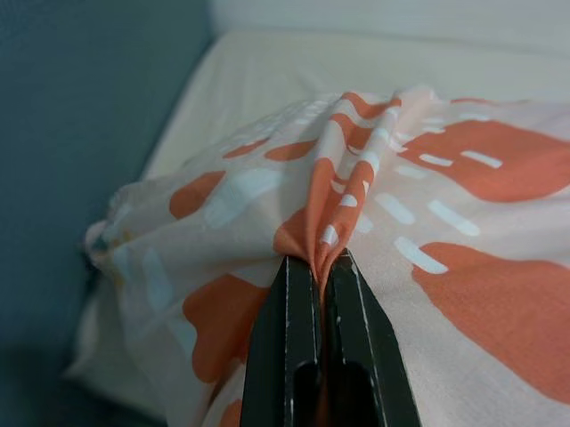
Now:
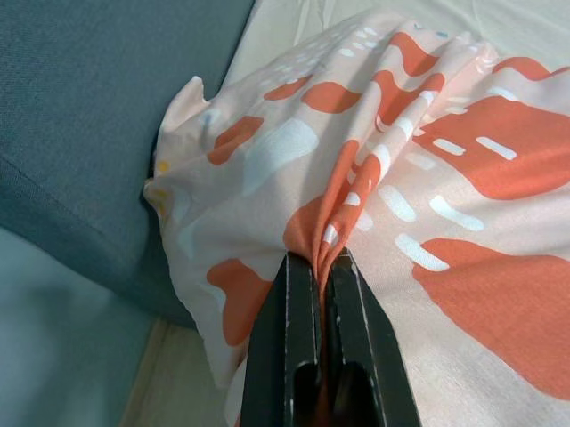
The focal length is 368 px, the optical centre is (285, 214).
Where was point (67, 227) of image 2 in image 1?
out of view
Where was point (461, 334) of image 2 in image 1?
moved
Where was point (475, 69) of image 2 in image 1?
hidden
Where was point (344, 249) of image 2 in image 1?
moved
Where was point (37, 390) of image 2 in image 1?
out of view
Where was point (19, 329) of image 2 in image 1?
out of view
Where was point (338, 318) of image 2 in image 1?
on the gripper
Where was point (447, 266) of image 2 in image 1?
moved
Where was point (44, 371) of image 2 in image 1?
out of view
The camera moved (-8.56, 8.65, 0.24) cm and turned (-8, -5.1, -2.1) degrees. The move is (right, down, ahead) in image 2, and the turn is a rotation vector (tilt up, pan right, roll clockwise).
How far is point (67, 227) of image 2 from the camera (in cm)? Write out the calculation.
Same point in image 1: out of view, so can't triangulate
Estimated depth ≈ 27.7 cm
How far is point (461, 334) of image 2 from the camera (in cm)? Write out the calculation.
Same point in image 1: it moved, so can't triangulate
Estimated depth ≈ 9.8 cm
